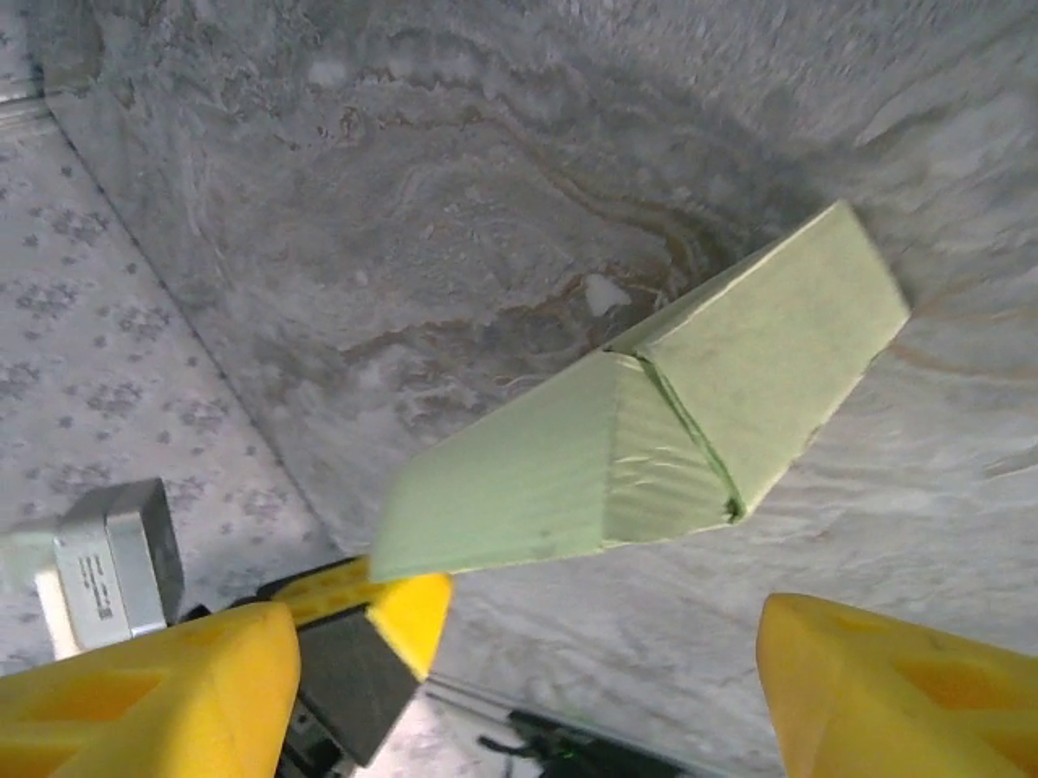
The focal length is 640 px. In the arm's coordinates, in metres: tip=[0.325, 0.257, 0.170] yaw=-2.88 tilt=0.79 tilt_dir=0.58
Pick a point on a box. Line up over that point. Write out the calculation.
Box: at (649, 438)
Spot straight below the gripper: (695, 466)
Offset right in the picture ≈ -0.008 m
Offset up in the picture ≈ 0.004 m
Picture right, in the arm's axes = (cos(yaw), sin(yaw)) = (cos(-2.88), sin(-2.88)) = (-0.966, -0.259)
Picture up, in the arm's axes = (-sin(yaw), cos(yaw)) = (0.259, -0.966)
Move = offset right * picture right + offset up * picture up = -0.008 * (-0.966, -0.259) + 0.004 * (0.259, -0.966) = (0.009, -0.002) m
Goal = tip + move = (0.325, 0.257) + (0.009, -0.002) = (0.334, 0.255) m
Distance to move = sqrt(0.009^2 + (-0.002)^2) = 0.009 m
Already lined up (within 0.02 m)? 0.009 < 0.02, so yes
